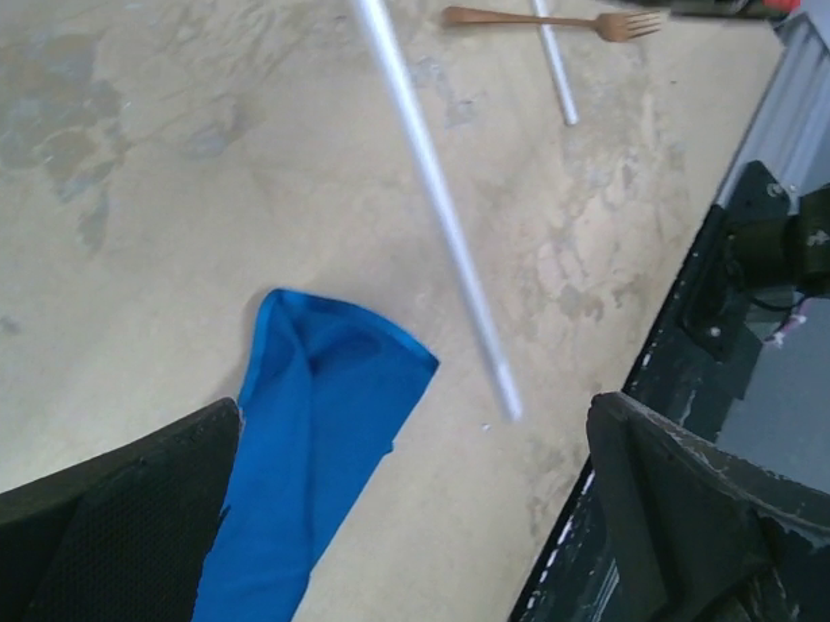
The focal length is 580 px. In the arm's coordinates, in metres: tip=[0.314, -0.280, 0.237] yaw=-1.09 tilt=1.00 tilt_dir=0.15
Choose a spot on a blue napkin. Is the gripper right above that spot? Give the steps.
Blue napkin: at (338, 375)
Spot straight below the gripper: (276, 378)
Error right in the picture ~ 0.032 m
Error up in the picture ~ 0.001 m
Picture right, in the arm's axes = (cos(yaw), sin(yaw)) = (cos(-1.09), sin(-1.09)) = (0.462, -0.887)
Picture up, in the arm's axes = (-sin(yaw), cos(yaw)) = (0.887, 0.462)
Move = error right * picture right + error up * picture up = 0.032 * (0.462, -0.887) + 0.001 * (0.887, 0.462) = (0.016, -0.028) m
Target = tip + move = (0.314, -0.280) + (0.016, -0.028) = (0.330, -0.308) m
Distance to move = sqrt(0.016**2 + (-0.028)**2) = 0.032 m
Lined up (within 0.02 m)? 0.032 >= 0.02, so no
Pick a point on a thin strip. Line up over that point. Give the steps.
Thin strip: at (406, 93)
Spot straight below the gripper: (276, 378)
Error right in the picture ~ 0.086 m
Error up in the picture ~ 0.193 m
Picture right, in the arm's axes = (cos(yaw), sin(yaw)) = (cos(-1.09), sin(-1.09)) = (0.462, -0.887)
Picture up, in the arm's axes = (-sin(yaw), cos(yaw)) = (0.887, 0.462)
Move = error right * picture right + error up * picture up = 0.086 * (0.462, -0.887) + 0.193 * (0.887, 0.462) = (0.211, 0.013) m
Target = tip + move = (0.314, -0.280) + (0.211, 0.013) = (0.525, -0.267) m
Distance to move = sqrt(0.211**2 + 0.013**2) = 0.211 m
Lined up to begin with (within 0.02 m)? 0.211 >= 0.02, so no
